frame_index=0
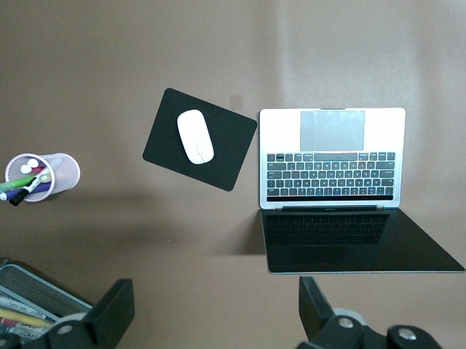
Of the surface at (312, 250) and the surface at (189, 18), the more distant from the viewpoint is the surface at (189, 18).
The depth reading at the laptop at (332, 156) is 59.4 centimeters.
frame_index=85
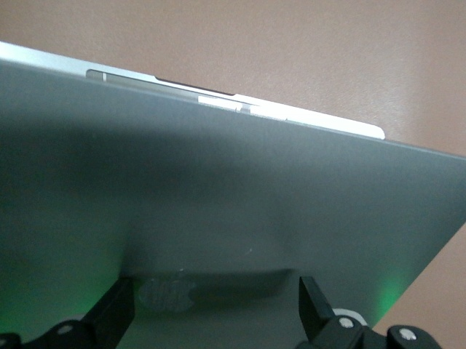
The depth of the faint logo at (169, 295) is 14.0 centimeters.
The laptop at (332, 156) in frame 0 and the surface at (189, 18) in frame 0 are 40.9 centimeters apart.
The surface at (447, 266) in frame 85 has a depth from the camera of 26.1 centimeters.
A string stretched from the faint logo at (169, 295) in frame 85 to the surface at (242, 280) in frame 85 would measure 3.7 centimeters.
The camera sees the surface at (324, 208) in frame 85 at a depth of 12.1 centimeters.
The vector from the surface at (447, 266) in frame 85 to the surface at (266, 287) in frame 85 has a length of 21.6 centimeters.
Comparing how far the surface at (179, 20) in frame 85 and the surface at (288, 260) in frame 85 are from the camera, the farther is the surface at (179, 20) in frame 85.
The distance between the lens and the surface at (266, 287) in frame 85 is 14.7 centimeters.
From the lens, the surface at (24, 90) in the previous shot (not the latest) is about 58.9 centimeters away.
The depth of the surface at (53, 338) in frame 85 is 9.9 centimeters.
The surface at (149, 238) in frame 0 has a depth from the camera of 62.5 centimeters.
